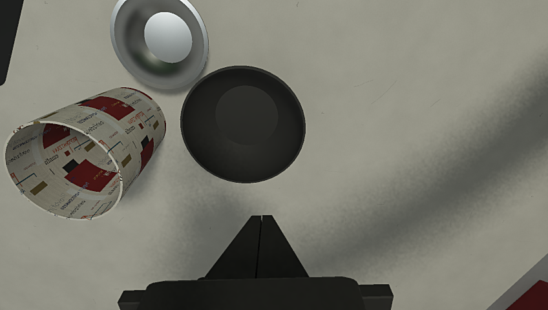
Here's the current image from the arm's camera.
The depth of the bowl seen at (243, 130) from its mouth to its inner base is 3.6 centimetres.
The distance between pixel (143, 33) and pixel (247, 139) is 13.5 centimetres.
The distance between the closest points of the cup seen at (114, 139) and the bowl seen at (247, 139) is 2.5 centimetres.
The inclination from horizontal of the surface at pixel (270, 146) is 44°.
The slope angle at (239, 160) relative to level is 50°.
